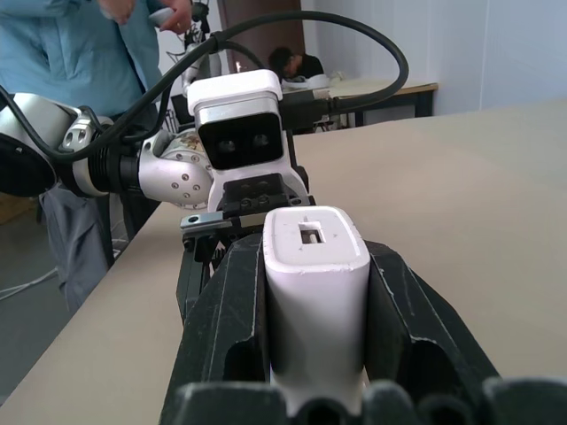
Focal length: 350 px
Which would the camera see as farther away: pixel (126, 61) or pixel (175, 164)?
pixel (126, 61)
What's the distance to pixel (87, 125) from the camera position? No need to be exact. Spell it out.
two hundred eighty-four millimetres
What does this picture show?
A black gripper holds a white charger with a USB port above a beige table, with another robot arm facing it and people in the background.
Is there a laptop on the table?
No, there isn't.
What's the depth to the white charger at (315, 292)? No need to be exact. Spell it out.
seventy millimetres
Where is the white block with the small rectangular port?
It is between the black jaws of the gripper.
